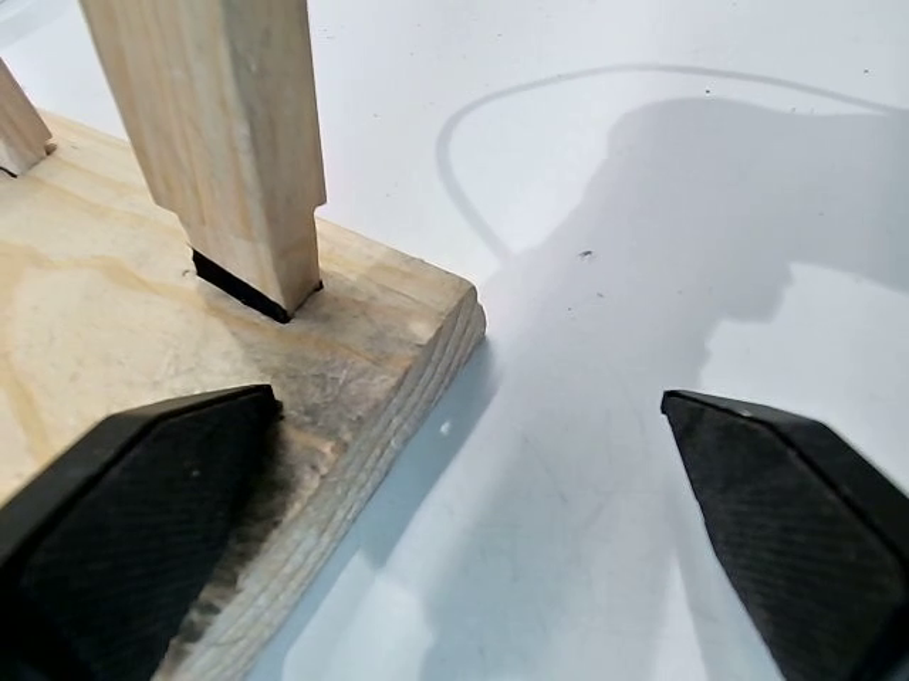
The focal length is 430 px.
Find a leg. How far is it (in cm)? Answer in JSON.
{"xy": [229, 142], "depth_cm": 7.7}
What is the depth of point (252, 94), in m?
0.071
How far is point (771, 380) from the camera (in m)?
0.125
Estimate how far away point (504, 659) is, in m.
0.093
